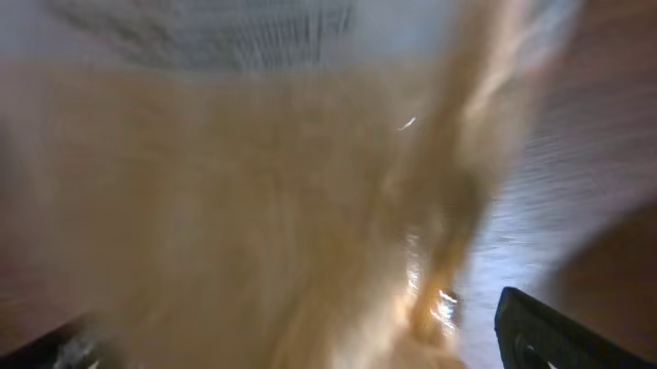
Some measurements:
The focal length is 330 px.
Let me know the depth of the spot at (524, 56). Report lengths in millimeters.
Approx. 96 mm

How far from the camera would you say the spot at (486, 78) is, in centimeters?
Approx. 10.0 cm

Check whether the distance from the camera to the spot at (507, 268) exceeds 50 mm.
Yes

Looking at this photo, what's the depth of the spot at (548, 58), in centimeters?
Approx. 9.7 cm

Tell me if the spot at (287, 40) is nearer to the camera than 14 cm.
Yes

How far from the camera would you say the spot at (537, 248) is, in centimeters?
Approx. 12.4 cm

